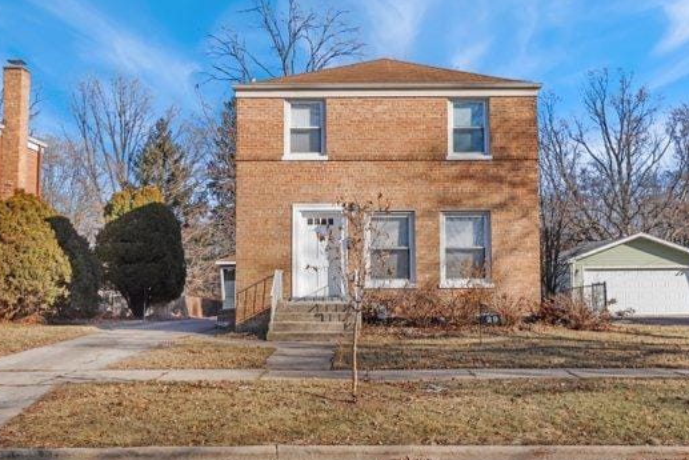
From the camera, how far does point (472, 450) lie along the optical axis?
5.83 meters

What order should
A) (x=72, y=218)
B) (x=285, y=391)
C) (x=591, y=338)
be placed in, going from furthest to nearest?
1. (x=72, y=218)
2. (x=591, y=338)
3. (x=285, y=391)

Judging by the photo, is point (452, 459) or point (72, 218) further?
point (72, 218)

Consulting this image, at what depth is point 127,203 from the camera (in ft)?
90.8

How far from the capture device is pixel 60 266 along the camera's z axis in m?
19.3

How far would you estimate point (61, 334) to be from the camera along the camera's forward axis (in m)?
14.8

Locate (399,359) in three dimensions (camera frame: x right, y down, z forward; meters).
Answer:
(0.87, 2.06, 10.55)

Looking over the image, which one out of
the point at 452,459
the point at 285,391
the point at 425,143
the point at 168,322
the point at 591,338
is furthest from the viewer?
the point at 168,322

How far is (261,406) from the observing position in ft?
23.9

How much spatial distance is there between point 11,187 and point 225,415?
52.9 feet

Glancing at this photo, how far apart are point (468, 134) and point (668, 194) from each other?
1084 inches

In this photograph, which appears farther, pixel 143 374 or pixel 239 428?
pixel 143 374

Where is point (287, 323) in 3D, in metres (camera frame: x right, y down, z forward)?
(-1.21, 1.97, 14.06)

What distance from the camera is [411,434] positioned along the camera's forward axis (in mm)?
6258

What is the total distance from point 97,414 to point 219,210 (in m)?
36.0

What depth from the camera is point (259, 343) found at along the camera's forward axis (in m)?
13.4

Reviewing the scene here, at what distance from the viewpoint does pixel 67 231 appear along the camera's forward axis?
66.7 ft

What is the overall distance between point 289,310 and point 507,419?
327 inches

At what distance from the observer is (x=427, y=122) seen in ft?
52.5

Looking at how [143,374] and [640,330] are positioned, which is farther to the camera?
[640,330]

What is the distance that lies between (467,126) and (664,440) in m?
11.1

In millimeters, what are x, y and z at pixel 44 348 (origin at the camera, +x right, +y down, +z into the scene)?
(-5540, 2193, 12434)

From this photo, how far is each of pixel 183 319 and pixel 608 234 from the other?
2434 cm
